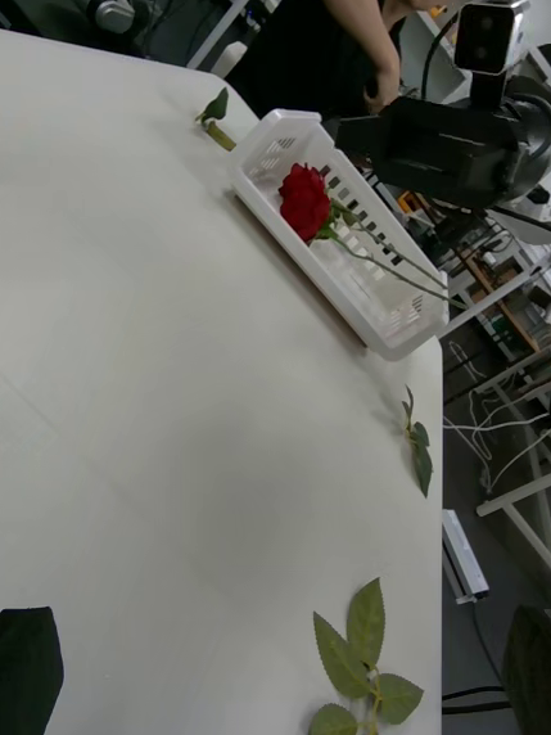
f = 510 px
Query: From the camera's point of view, which is nearer: the spot at pixel [385, 684] or the red flower at [306, 199]?
Result: The spot at pixel [385, 684].
Query: From the camera's point of view, which is nearer: the spot at pixel [450, 397] or the spot at pixel [533, 311]?
Result: The spot at pixel [533, 311].
Query: From the camera's point of view, which is nearer: the spot at pixel [167, 16] or the spot at pixel [330, 634]?
Result: The spot at pixel [330, 634].
Query: From the camera's point of view, which is nearer: the spot at pixel [466, 503] or the spot at pixel [489, 397]?
Result: The spot at pixel [466, 503].
